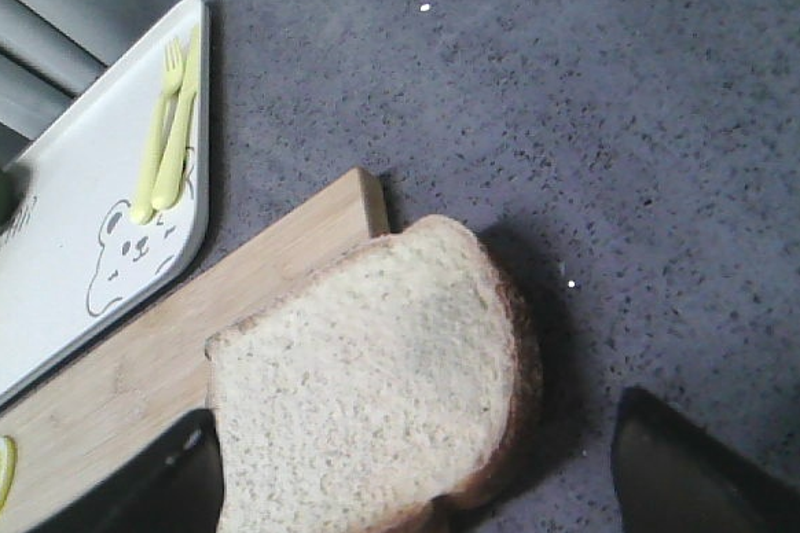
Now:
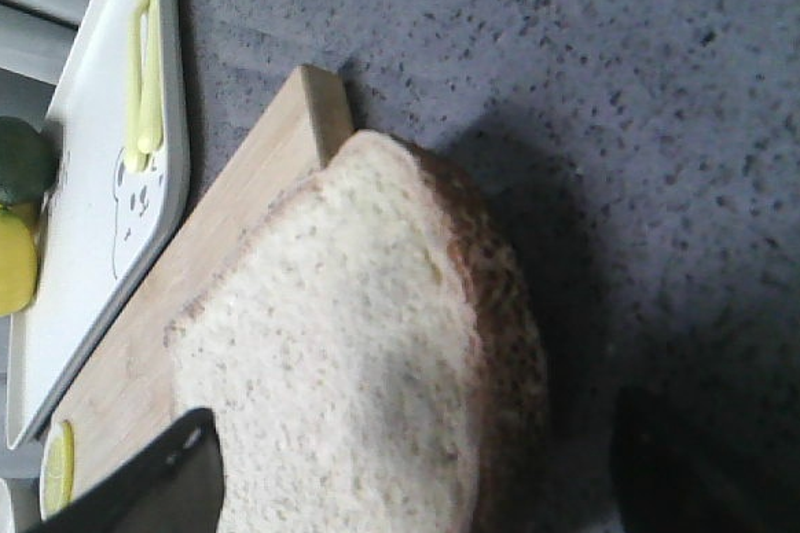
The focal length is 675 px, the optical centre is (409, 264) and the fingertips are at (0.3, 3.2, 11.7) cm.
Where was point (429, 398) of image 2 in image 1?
[472, 374]
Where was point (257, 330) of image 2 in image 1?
[319, 337]
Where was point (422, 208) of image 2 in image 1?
[478, 263]
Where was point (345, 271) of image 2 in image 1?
[409, 299]
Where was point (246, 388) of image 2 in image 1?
[302, 378]
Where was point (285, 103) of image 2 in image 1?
[340, 190]
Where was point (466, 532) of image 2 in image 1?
[495, 449]
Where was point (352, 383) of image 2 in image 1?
[408, 369]
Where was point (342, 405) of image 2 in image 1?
[398, 384]
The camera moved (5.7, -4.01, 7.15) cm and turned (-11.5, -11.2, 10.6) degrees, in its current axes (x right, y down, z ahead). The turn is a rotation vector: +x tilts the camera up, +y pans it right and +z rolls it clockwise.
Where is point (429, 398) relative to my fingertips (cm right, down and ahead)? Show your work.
Same point in image 1: (472, 374)
Lens distortion: small
With the camera's turn undone = (472, 374) rotated by (11.5, 11.2, -10.6) degrees = (615, 213)
Shift in x = 615 - 429 = 186 px
Pixels from centre = 615 - 409 = 206 px
Depth = (focal length * move right - pixels from centre * move ahead) / shift = (675 * 5.7 - 206 * 7.15) / 186 = (3847.5 - 1472.9) / 186 = 2374.6 / 186 = 12.8 cm
Right of the camera = (x - centre x) * depth / focal length = (429 - 409) * 12.8 / 675 = 0.4 cm
Down from the camera = (y - centre y) * depth / focal length = (398 - 264) * 12.8 / 675 = 2.5 cm
From the fingertips = (right, down, depth) - fingertips = (0.4, 2.5, 12.8) - (0.3, 3.2, 11.7) = (0.1, -0.7, 1.1) cm
Would the fingertips close on that exact spot? maybe
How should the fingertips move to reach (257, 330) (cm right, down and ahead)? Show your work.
Same point in image 1: (319, 337)
Lens distortion: small
With the camera's turn undone = (319, 337) rotated by (11.5, 11.2, -10.6) degrees = (454, 204)
Shift in x = 454 - 257 = 197 px
Pixels from centre = 454 - 409 = 45 px
Depth = (focal length * move right - pixels from centre * move ahead) / shift = (675 * 5.7 - 45 * 7.15) / 197 = (3847.5 - 321.75) / 197 = 3525.75 / 197 = 17.9 cm
Right of the camera = (x - centre x) * depth / focal length = (257 - 409) * 17.9 / 675 = -4.0 cm
Down from the camera = (y - centre y) * depth / focal length = (330 - 264) * 17.9 / 675 = 1.8 cm
From the fingertips = (right, down, depth) - fingertips = (-4.0, 1.8, 17.9) - (0.3, 3.2, 11.7) = (-4.3, -1.4, 6.2) cm
Would the fingertips close on that exact spot? no
